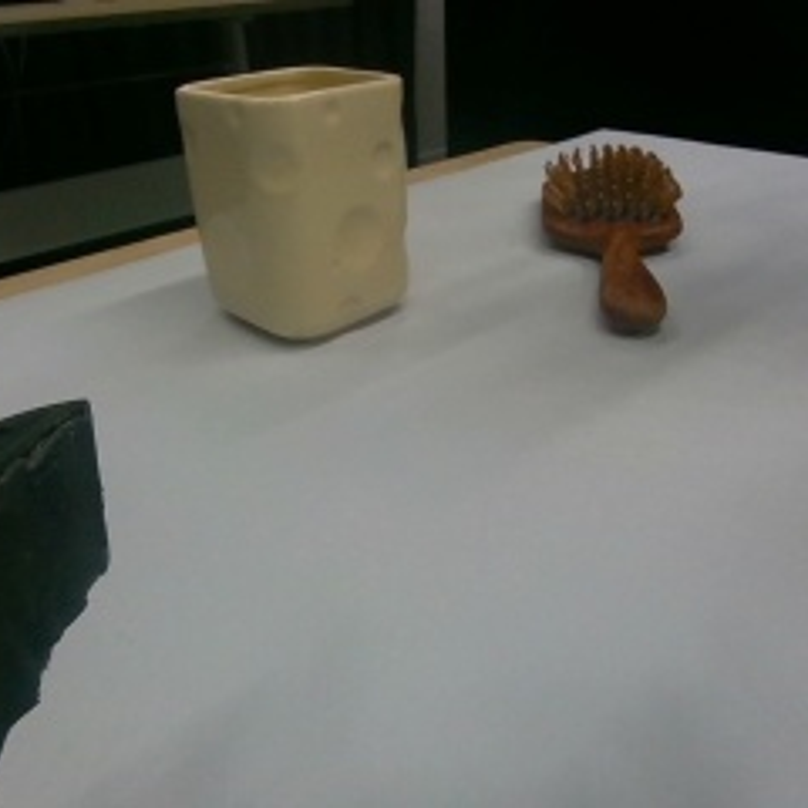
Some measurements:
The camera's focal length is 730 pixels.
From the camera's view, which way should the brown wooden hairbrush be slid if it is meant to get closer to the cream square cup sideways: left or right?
Left.
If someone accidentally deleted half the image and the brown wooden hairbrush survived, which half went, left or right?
Left.
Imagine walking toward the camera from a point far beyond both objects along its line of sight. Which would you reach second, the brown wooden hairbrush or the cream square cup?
The cream square cup.
